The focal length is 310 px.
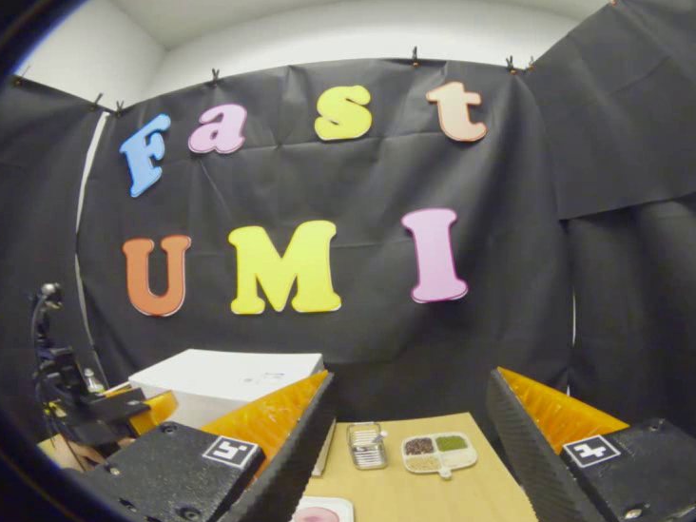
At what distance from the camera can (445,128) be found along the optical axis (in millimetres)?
924

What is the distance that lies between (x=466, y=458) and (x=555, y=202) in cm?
98.3

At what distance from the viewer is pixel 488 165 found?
0.89 meters

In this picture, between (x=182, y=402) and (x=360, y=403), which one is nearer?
(x=182, y=402)

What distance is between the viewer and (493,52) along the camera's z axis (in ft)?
3.26

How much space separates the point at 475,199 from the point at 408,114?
1.355 ft

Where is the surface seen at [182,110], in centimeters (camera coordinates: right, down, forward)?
(-71.7, -67.7, 98.8)

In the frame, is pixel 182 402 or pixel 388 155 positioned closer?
pixel 182 402

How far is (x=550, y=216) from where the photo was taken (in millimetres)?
898

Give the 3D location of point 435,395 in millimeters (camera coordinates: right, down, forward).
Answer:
(271, 504, 894)

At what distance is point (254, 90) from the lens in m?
0.97

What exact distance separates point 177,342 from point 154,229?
459mm

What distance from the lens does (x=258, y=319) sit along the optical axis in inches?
37.03

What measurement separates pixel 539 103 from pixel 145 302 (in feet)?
5.70

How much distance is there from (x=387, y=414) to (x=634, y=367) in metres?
0.82

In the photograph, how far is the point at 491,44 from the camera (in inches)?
39.09

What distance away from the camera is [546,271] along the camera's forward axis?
883mm

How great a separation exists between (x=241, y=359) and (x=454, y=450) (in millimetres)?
634

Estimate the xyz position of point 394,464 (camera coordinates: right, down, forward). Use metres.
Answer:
(0.081, 0.537, 0.564)

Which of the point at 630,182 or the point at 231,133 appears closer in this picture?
the point at 630,182

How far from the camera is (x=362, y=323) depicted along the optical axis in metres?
0.91
